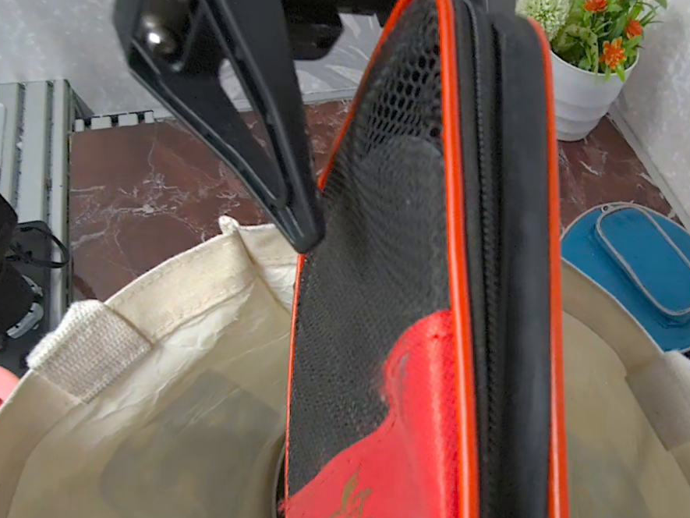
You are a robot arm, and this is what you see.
[request] Looking at this photo, what's the depth of the spot at pixel (409,45) (centimeters)? Roughly is fine. Write numbers in words.
[reply] Twelve centimetres.
[request] Looking at this photo, what's the depth of the spot at pixel (12,108) (centimeters)? Roughly is fine. Write numbers in words.
[reply] Seventy-four centimetres.
[request] Looking at this photo, what's the depth of the spot at pixel (601,334) (centimeters)? Roughly is fine. Write numbers in words.
[reply] Twenty-four centimetres.
